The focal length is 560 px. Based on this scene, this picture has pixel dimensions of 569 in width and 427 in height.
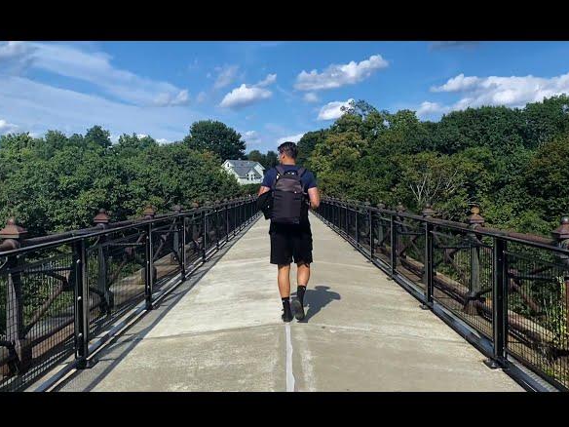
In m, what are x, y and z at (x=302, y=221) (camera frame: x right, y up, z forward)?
(0.19, -0.09, 5.75)

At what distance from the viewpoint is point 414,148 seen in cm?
5688

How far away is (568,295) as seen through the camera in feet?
13.3

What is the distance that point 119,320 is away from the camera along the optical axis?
6.17 metres

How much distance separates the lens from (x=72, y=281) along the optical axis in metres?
4.55

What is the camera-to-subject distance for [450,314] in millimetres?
6247

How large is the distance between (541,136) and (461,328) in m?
65.1

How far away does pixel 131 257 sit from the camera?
638 centimetres

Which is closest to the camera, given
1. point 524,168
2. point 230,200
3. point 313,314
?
point 313,314

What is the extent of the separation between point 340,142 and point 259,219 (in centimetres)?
4956

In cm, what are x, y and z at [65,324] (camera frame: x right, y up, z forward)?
(-183, -93, 463)

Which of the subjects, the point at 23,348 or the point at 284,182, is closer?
the point at 23,348

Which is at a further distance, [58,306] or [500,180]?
[500,180]

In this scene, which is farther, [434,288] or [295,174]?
[434,288]

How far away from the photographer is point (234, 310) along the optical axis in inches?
259

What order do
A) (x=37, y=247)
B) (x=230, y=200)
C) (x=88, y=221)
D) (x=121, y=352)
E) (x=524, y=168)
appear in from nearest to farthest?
(x=37, y=247)
(x=121, y=352)
(x=230, y=200)
(x=88, y=221)
(x=524, y=168)

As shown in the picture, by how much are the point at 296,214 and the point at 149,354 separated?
1.90 meters

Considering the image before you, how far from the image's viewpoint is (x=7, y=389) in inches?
146

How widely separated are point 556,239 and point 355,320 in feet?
7.83

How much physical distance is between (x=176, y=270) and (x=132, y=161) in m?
41.9

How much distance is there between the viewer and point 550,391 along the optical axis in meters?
3.79

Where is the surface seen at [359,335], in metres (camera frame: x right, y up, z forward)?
(0.71, -1.17, 5.34)

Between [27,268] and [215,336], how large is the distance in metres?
1.98
